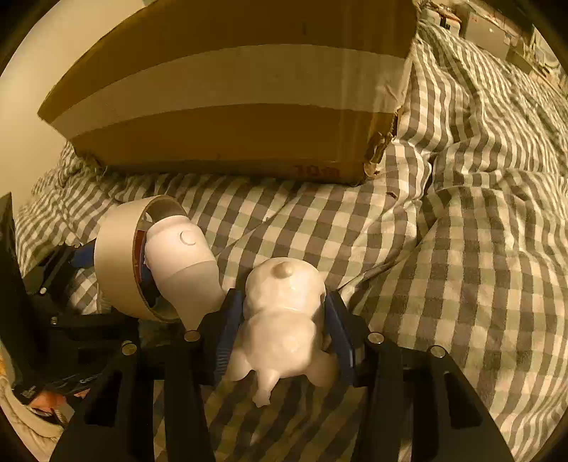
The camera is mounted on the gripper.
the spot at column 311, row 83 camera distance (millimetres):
72
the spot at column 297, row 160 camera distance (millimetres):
126
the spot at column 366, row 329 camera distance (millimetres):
83
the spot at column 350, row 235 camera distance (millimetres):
131
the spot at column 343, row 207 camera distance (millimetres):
138
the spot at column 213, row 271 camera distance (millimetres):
131
